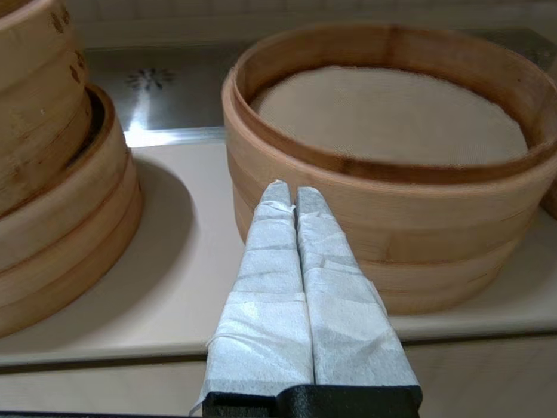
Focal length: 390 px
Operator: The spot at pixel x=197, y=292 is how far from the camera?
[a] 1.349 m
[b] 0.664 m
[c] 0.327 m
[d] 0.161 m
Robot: [c]
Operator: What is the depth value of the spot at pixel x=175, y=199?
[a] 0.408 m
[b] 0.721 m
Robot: [a]
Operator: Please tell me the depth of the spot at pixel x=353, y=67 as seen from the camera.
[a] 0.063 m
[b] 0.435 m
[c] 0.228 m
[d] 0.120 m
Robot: [b]
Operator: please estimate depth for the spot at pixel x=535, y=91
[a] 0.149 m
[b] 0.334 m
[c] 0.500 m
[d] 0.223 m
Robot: [b]
